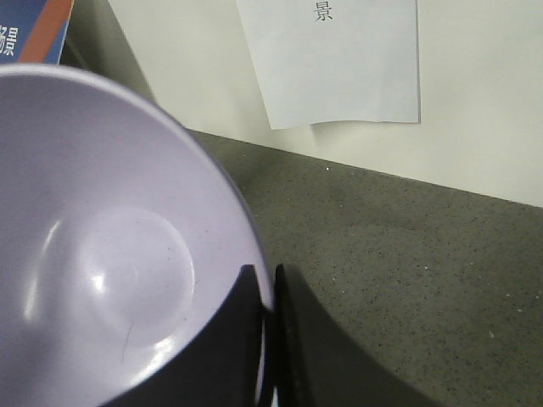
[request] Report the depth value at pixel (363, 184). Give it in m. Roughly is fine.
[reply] 0.65 metres
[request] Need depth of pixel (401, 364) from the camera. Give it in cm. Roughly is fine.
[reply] 44 centimetres
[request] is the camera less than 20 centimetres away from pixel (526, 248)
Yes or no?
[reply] no
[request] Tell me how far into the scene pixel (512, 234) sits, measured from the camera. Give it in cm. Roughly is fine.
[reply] 51 centimetres
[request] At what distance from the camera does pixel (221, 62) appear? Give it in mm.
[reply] 718 millimetres
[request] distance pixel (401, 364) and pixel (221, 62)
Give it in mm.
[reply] 534 millimetres
